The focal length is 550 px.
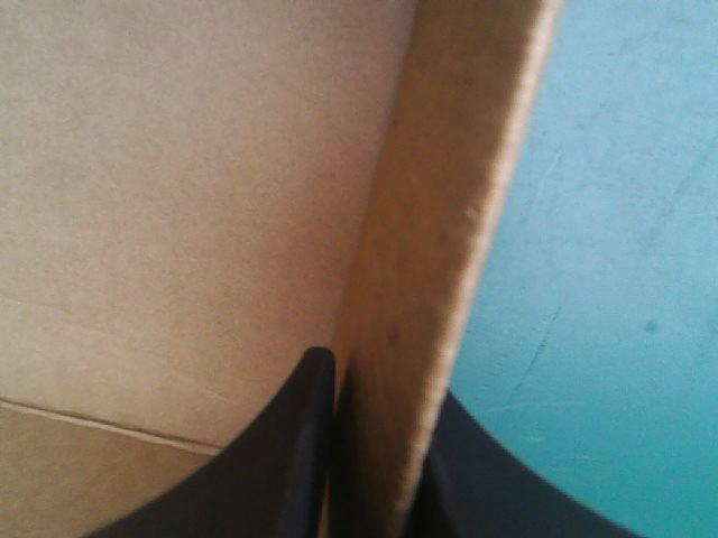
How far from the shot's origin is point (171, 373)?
18.9 cm

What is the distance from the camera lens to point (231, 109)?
0.169 m

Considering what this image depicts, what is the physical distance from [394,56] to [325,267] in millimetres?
68

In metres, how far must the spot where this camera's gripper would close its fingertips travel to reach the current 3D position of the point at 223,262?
0.078

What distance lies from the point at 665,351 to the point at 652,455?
0.130ft

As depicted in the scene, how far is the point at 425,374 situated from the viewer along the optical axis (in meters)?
0.078

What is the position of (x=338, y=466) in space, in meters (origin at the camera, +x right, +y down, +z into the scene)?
(-0.004, 0.046, 0.113)

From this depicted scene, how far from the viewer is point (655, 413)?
19.4cm

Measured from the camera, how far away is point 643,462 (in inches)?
7.81

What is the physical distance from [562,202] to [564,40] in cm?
4.9

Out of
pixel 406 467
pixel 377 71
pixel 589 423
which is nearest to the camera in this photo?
pixel 406 467

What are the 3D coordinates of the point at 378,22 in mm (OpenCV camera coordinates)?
(6, -65, 164)

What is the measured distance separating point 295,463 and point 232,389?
120 mm

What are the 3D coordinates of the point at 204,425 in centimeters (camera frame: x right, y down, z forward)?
(-5.2, 6.2, 19.1)

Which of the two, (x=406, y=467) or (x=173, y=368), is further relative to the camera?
(x=173, y=368)

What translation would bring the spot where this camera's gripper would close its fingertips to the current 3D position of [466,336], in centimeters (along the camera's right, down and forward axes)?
(3.6, 0.0, 6.8)

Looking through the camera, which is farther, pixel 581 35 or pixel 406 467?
pixel 581 35

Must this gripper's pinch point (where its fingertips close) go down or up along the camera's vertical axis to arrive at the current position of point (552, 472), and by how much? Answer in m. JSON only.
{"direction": "down", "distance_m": 0.050}

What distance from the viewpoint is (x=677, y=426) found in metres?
0.195

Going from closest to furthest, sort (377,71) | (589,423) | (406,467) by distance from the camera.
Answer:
(406,467)
(377,71)
(589,423)

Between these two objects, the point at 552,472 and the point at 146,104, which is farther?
the point at 552,472

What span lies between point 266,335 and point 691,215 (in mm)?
143

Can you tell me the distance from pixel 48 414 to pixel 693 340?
0.218 meters

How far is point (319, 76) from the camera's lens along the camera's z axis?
167 millimetres

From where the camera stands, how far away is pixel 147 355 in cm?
18.8

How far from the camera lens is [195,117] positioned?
6.70 inches

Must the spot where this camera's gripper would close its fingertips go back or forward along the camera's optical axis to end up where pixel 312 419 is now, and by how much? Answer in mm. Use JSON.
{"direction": "back", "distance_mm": 34}
